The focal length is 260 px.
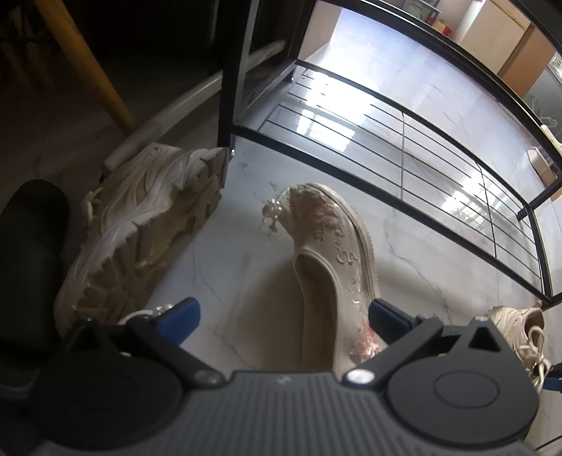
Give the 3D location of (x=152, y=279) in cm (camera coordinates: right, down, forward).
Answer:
(-13.1, 4.1, 23.8)

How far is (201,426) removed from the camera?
0.04m

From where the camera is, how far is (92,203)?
212mm

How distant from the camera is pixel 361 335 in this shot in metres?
0.21

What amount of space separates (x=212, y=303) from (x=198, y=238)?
7.8 cm

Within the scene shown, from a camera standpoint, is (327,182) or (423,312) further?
(327,182)

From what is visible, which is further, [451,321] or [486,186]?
[486,186]

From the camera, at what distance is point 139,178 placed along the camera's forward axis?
0.21 meters

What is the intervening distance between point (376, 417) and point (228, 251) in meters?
0.27

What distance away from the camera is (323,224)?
242 mm

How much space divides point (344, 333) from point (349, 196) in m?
0.23

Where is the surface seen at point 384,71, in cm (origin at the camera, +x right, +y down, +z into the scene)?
(36.1, -59.2, 72.9)

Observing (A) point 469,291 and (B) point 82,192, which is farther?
(A) point 469,291

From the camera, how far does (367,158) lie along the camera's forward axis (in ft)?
1.42

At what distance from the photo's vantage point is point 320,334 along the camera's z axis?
228mm

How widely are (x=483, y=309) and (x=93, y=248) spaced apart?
1.777 ft

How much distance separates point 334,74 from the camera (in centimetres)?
49.2
